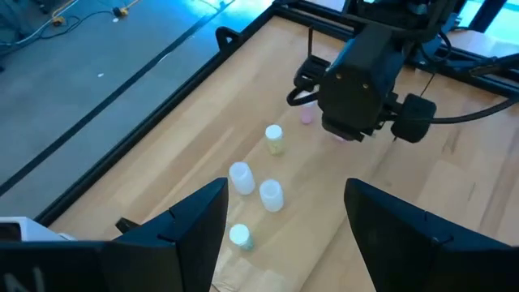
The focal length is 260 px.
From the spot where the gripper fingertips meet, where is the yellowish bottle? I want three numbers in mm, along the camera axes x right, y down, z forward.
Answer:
10, -47, 316
